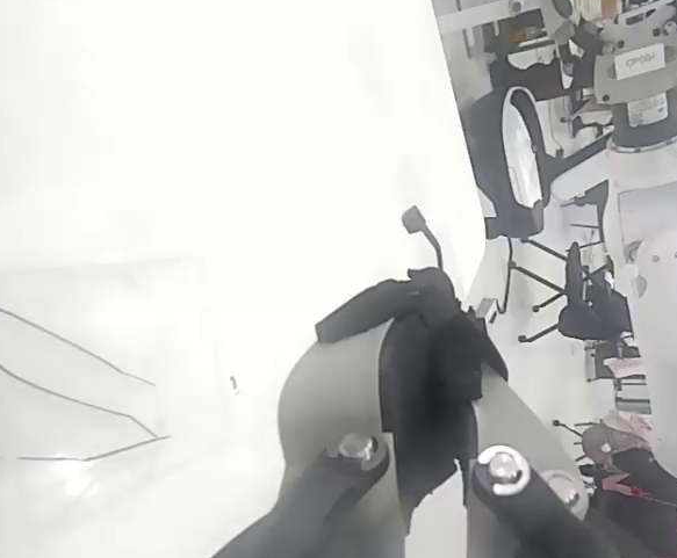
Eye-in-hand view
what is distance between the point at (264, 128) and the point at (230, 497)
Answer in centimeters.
23.8 cm.
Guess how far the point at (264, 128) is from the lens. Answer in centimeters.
37.8 cm.
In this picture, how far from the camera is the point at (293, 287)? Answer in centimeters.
38.3 cm.
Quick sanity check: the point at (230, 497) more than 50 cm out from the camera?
No.
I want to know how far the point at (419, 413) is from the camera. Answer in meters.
0.115 m.
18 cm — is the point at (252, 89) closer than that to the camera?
No.
